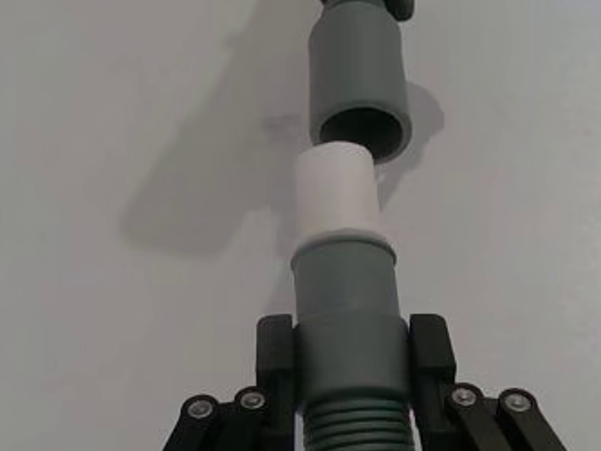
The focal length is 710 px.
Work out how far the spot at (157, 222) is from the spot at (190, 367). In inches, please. Somewhere around 3.1 in.
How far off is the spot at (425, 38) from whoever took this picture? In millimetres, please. Looks like 359 mm.
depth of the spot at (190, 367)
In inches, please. It's about 11.1 in away.
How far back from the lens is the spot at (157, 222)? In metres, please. Somewhere near 0.329 m.
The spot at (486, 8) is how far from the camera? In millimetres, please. Around 362 mm.
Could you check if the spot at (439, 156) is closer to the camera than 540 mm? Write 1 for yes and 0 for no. 1
